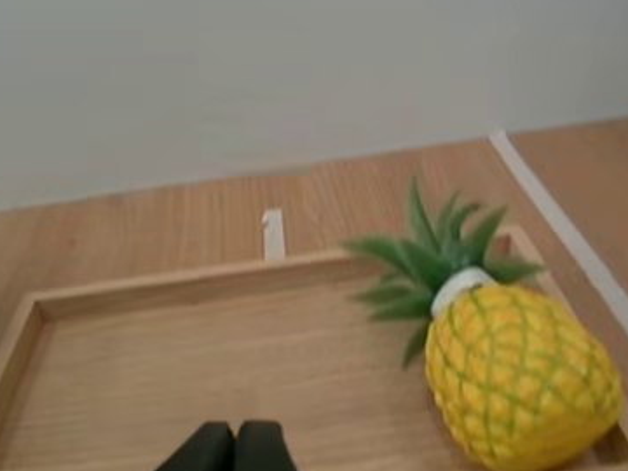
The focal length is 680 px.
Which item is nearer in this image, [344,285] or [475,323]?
[475,323]

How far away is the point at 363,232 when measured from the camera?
0.405m

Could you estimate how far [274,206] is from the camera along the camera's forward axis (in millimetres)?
445

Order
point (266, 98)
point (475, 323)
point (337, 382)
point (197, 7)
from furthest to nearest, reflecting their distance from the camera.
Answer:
1. point (266, 98)
2. point (197, 7)
3. point (337, 382)
4. point (475, 323)

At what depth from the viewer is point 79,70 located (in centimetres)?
44.1

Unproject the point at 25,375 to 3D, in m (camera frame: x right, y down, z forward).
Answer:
(-0.138, 0.067, 0.320)

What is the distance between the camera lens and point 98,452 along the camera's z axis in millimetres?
274

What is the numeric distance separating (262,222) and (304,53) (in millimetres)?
115

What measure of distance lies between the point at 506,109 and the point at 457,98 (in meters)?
0.037

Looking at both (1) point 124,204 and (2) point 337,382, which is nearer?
(2) point 337,382

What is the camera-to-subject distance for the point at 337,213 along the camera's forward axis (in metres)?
0.428

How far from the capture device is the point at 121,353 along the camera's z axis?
1.069ft

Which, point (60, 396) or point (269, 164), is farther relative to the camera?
point (269, 164)

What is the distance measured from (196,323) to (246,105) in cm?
18.2

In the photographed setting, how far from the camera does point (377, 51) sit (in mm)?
449

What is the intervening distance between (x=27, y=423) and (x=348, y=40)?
29.7 centimetres

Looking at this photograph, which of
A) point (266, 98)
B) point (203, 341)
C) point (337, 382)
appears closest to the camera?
point (337, 382)

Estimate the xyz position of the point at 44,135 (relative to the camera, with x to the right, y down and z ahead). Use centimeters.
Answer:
(-18.3, -6.8, 46.2)

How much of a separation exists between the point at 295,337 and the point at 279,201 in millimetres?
149

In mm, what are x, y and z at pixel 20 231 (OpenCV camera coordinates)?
(-200, -3, 460)

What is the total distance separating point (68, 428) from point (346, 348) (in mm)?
127

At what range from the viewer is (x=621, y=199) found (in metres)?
0.400

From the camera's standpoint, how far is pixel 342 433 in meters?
0.267
